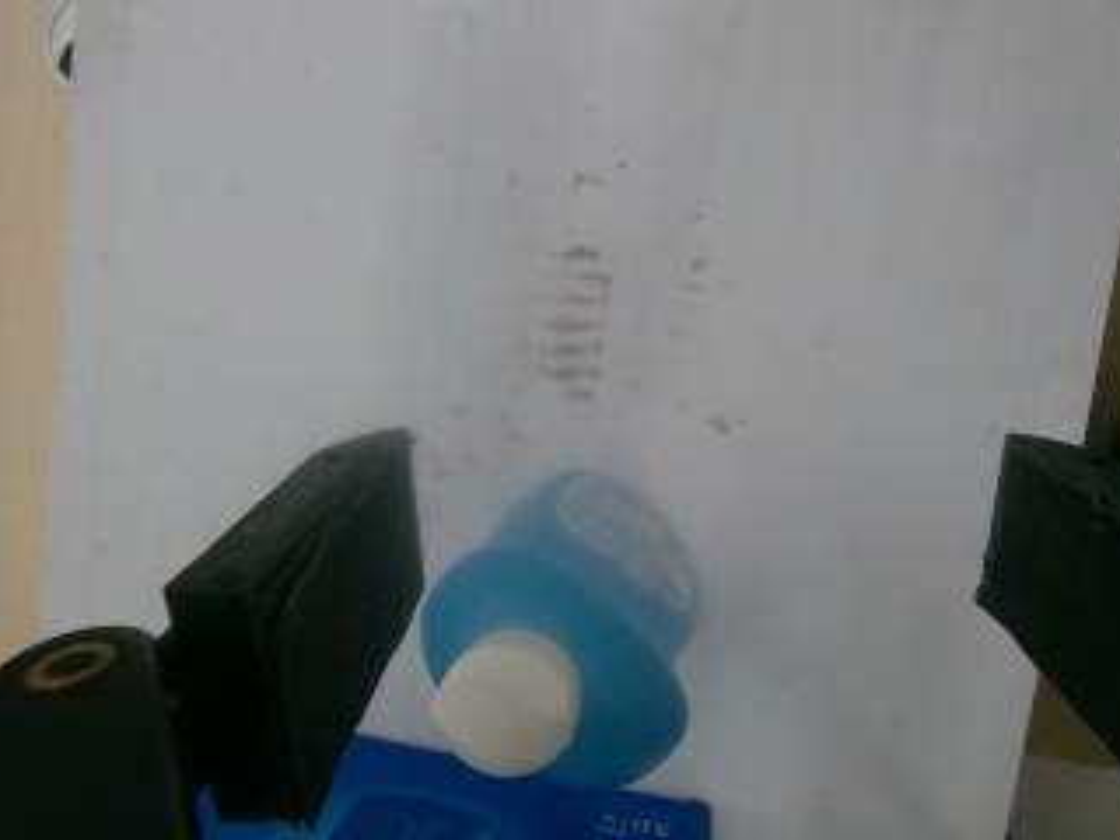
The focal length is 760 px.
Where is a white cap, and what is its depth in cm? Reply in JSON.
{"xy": [505, 708], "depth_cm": 17.5}
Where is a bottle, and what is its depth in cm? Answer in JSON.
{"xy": [558, 617], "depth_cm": 20.0}
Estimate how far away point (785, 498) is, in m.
0.357
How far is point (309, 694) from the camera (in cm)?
7.1
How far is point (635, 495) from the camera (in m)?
0.364
